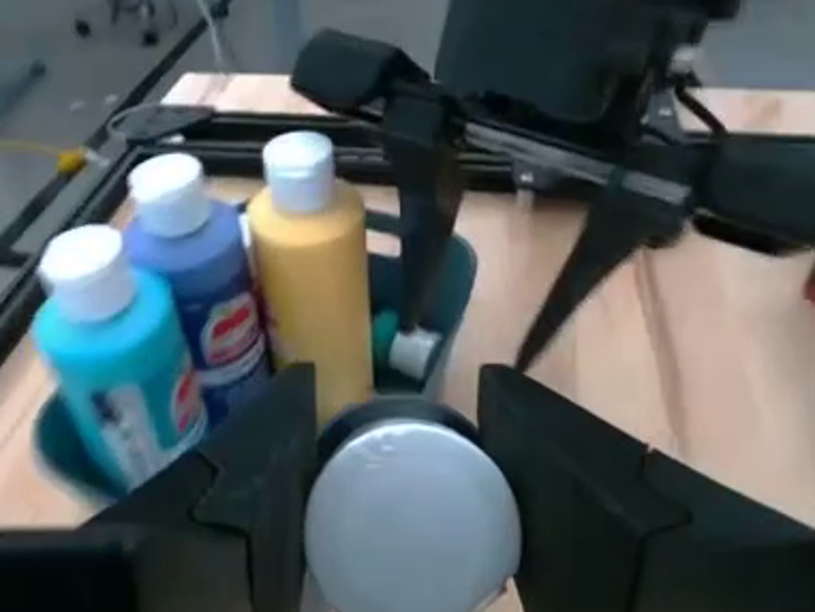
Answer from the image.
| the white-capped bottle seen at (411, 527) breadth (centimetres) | 2.6 |
